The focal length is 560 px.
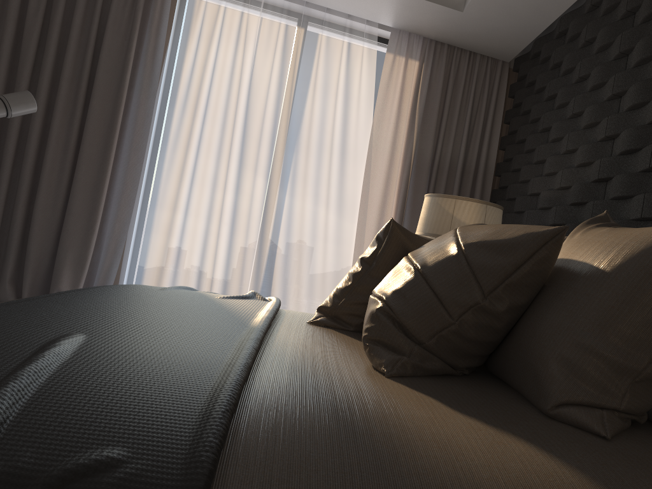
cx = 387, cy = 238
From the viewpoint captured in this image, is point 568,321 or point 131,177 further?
point 131,177

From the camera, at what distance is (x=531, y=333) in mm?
1233

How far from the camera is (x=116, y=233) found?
11.4ft

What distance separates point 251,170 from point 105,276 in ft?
3.69

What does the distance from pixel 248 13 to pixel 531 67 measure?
6.43 ft

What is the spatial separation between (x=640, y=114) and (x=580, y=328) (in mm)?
1598

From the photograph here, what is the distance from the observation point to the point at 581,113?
295 cm

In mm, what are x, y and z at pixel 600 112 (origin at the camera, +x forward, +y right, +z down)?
(2707, 1031, -612)

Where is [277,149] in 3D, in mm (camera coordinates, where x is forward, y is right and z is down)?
(3822, -748, -607)

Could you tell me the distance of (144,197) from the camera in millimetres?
3630

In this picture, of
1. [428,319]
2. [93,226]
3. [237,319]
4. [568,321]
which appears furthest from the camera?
[93,226]

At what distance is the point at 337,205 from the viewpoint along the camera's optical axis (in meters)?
4.02

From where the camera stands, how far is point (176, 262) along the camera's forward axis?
3724 millimetres

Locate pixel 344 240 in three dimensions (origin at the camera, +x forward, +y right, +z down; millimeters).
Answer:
(4015, -312, 15)

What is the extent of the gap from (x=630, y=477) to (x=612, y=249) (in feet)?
1.61

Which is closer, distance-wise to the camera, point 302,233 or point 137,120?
point 137,120

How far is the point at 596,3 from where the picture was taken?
2982 mm

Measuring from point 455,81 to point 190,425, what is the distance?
3.86 m

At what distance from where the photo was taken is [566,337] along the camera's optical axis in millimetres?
1145

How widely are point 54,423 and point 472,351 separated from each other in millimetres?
883

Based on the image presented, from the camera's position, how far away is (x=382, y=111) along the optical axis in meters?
4.04

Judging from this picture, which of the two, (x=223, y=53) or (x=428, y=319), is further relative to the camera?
(x=223, y=53)

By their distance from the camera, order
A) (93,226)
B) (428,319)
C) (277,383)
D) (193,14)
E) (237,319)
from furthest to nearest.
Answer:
(193,14)
(93,226)
(237,319)
(428,319)
(277,383)
